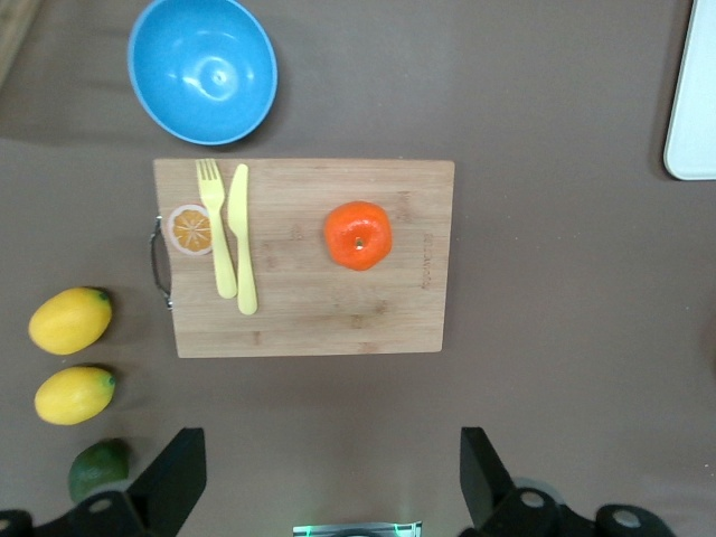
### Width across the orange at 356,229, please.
The orange at 356,229 is roughly 67 millimeters across.

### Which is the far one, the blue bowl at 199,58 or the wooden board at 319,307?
In terms of distance to the camera, between the blue bowl at 199,58 and the wooden board at 319,307 the larger belongs to the wooden board.

